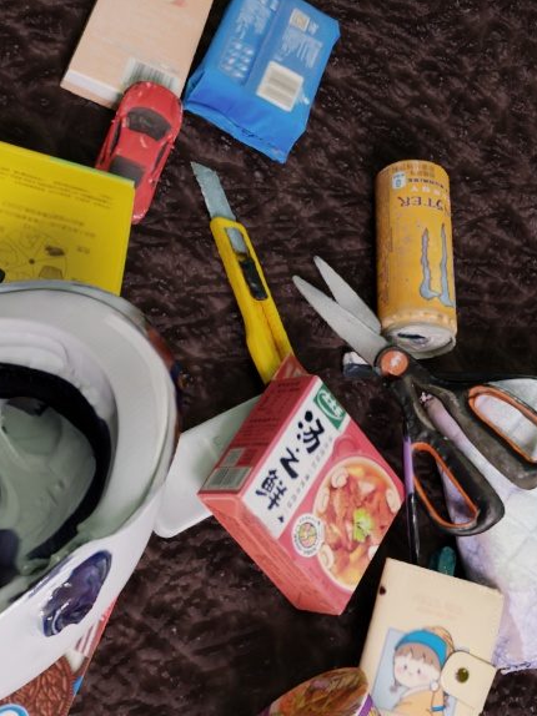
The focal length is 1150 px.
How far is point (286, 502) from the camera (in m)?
0.715
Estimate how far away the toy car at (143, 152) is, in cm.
81.6
